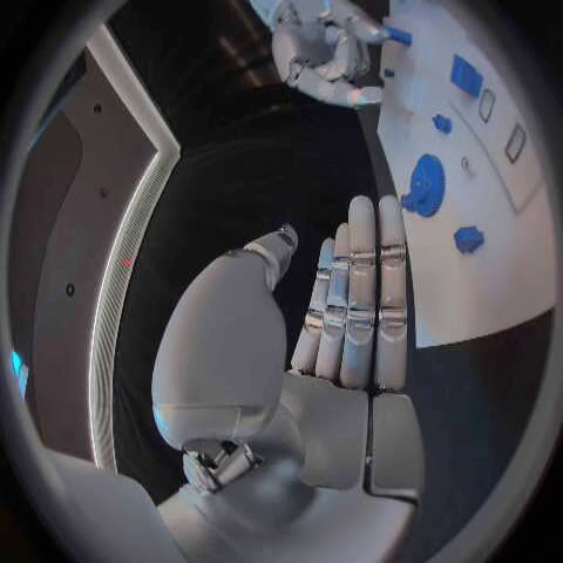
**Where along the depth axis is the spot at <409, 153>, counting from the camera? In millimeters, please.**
170 millimeters

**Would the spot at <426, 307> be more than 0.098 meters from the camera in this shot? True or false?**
True

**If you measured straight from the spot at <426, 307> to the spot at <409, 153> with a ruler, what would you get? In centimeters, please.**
19.0 centimeters

